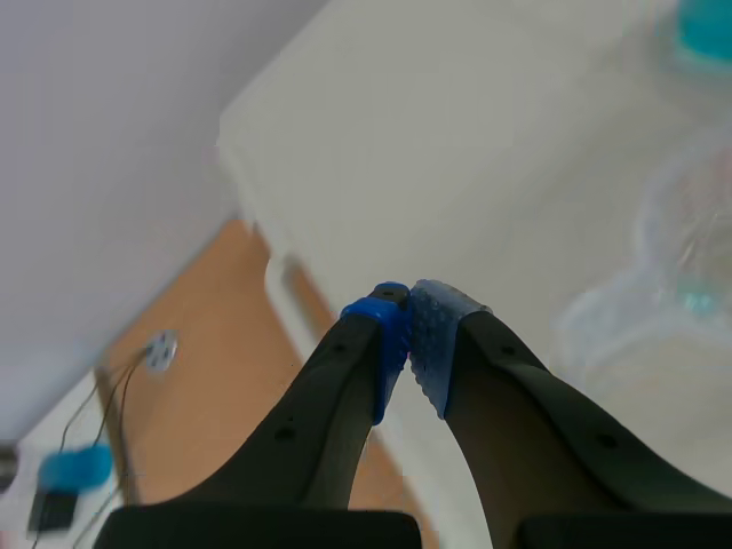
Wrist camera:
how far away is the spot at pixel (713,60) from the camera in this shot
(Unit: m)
About 0.263 m
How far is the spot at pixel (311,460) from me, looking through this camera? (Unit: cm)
About 6.1 cm
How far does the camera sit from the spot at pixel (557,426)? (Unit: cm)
About 6.5 cm
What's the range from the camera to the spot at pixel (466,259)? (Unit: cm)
About 30.3 cm
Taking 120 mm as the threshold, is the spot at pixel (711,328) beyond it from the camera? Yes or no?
Yes
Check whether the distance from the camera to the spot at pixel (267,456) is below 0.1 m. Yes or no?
Yes
